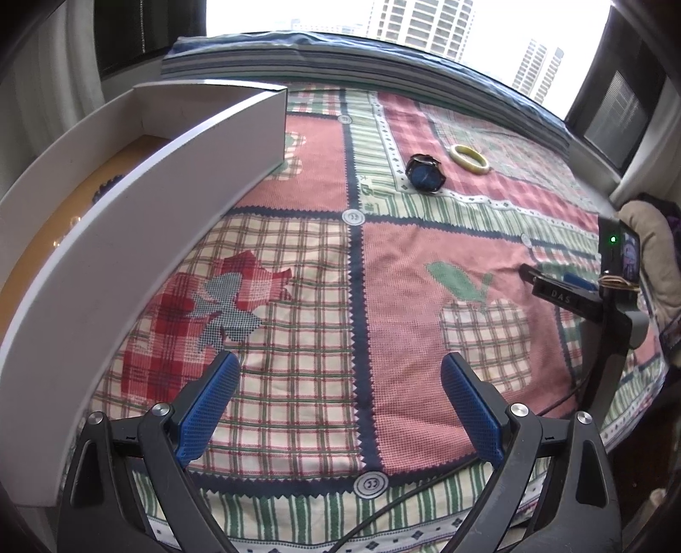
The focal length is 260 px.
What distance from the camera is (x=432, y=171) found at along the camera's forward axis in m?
0.28

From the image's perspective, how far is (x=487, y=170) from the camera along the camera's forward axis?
1.201 ft

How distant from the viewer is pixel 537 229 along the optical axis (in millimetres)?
312

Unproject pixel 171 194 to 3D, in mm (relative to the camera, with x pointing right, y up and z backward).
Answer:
(-124, 65, -159)

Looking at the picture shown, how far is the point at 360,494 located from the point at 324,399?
7.2cm

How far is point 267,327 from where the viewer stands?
0.19 metres

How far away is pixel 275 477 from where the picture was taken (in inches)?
4.95

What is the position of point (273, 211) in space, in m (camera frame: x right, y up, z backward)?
(-0.065, 0.071, -0.252)

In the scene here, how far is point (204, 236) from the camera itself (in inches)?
8.81

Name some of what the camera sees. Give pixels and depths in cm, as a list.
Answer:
- patchwork bed cover (298,297): 20.4 cm
- long white box (127,238): 13.5 cm

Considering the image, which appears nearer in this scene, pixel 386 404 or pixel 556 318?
pixel 386 404

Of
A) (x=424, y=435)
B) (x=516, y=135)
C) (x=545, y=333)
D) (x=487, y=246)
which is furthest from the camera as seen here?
(x=516, y=135)

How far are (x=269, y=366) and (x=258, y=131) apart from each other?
0.708ft

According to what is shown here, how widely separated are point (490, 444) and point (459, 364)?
4.0 cm

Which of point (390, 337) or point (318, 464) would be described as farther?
point (390, 337)

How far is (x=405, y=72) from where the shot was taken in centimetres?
45.1

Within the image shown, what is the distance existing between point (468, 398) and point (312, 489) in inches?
4.43

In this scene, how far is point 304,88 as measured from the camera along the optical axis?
1.462 feet
